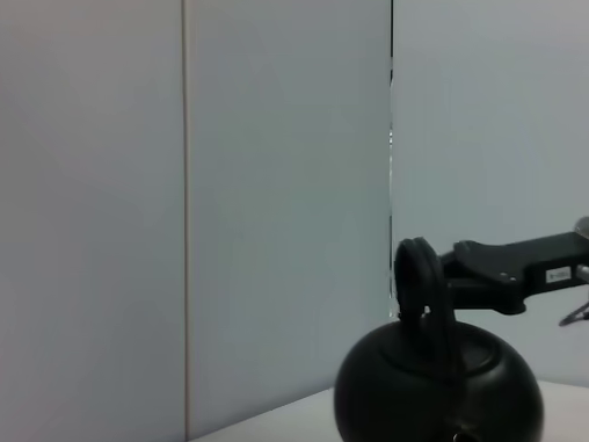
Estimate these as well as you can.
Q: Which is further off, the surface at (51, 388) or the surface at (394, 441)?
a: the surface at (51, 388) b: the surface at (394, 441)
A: a: the surface at (51, 388)
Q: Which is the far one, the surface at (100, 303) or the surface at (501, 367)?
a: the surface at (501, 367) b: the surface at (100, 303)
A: b: the surface at (100, 303)
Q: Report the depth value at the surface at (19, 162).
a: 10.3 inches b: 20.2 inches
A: b: 20.2 inches
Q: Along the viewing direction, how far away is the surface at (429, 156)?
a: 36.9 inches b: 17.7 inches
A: a: 36.9 inches
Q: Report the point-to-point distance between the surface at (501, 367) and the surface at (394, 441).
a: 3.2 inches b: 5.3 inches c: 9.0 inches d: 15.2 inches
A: a: 3.2 inches
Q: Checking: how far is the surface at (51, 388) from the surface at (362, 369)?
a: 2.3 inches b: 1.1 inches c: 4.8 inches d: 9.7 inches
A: d: 9.7 inches
